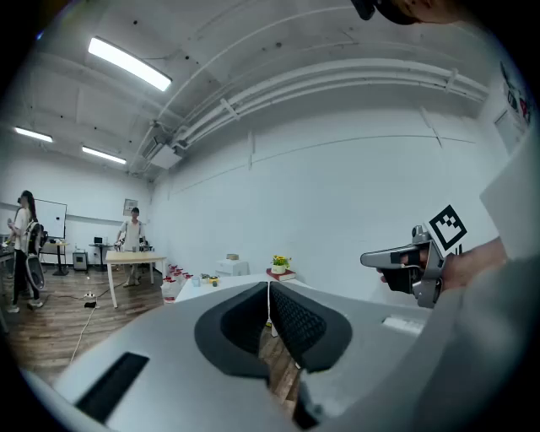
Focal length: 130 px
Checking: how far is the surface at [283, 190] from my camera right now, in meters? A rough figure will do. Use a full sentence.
In camera coordinates, the surface at [283, 190] has a depth of 1.5 metres.
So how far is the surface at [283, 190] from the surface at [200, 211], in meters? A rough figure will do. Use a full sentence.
Between the surface at [283, 190] and the surface at [200, 211], the distance is 1.6 metres.
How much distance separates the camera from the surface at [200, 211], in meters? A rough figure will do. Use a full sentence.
The camera sees the surface at [200, 211] at a depth of 2.2 metres.
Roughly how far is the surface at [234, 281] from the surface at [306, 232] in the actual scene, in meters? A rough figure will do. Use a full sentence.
A string stretched from the surface at [234, 281] to the surface at [306, 232] would measure 0.8 metres.
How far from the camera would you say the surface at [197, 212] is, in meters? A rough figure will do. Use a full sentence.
From the look of it, the surface at [197, 212] is 2.2 metres from the camera.
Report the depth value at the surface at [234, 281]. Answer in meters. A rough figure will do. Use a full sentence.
The camera is separated from the surface at [234, 281] by 1.0 metres.
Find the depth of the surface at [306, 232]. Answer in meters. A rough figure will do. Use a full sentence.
The camera is separated from the surface at [306, 232] by 1.3 metres.
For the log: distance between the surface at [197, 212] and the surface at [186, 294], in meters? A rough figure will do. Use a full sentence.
In the real scene, the surface at [197, 212] and the surface at [186, 294] are separated by 1.8 metres, point to point.
